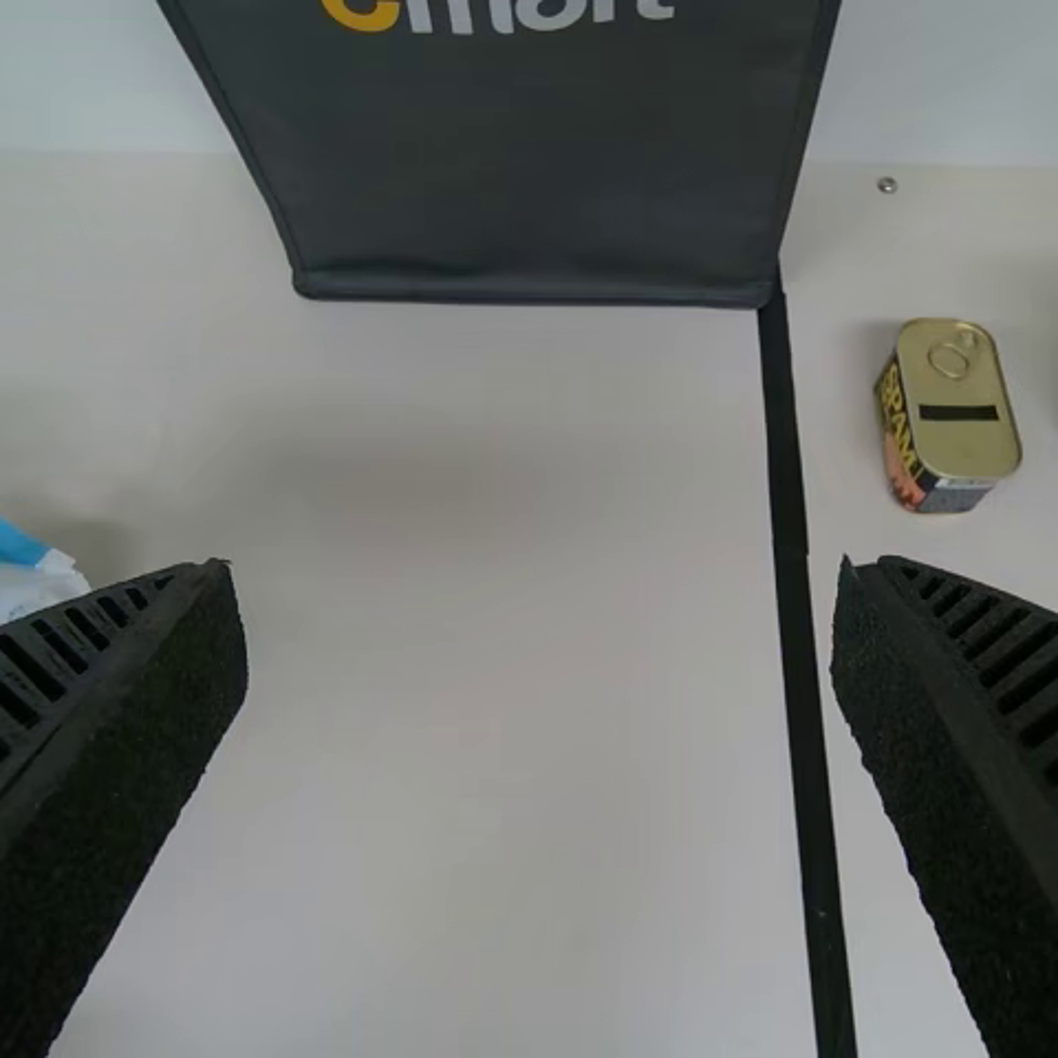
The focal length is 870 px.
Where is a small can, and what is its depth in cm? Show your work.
Pixel: (944, 406)
Opposite edges: (919, 321), (966, 509)
Size in pixels = sqrt((966 - 919)^2 + (509 - 321)^2) = 194 px
Real size ≈ 10.9 cm
Distance from the camera = focal length * real size / size in pixels = 870 * 10.9 / 194 = 48.9 cm
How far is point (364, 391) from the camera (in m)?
0.510
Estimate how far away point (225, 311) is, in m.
0.534
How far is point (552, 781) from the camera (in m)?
0.418
